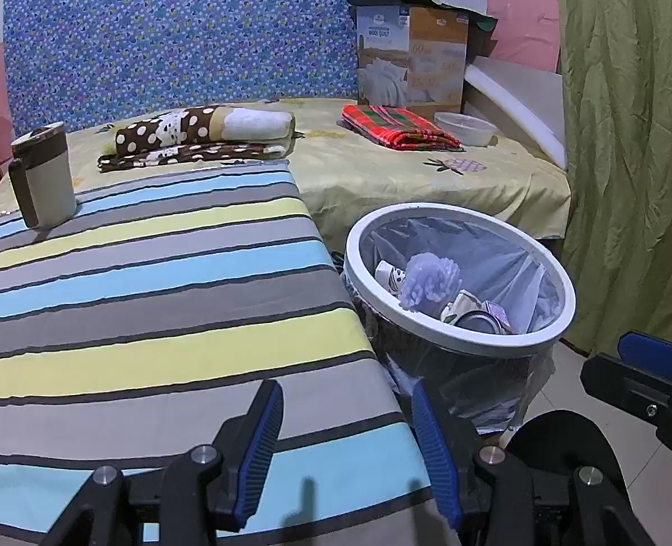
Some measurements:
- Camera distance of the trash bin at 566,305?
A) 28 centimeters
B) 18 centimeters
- A)
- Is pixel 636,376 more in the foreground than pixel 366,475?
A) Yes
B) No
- A)
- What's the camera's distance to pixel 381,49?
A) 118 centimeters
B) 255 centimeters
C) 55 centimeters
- A)
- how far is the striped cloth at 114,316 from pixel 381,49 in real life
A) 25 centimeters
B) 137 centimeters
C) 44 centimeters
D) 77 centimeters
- B)
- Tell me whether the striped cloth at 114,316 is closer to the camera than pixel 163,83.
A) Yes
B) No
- A)
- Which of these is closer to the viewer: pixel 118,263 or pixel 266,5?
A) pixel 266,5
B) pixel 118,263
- B)
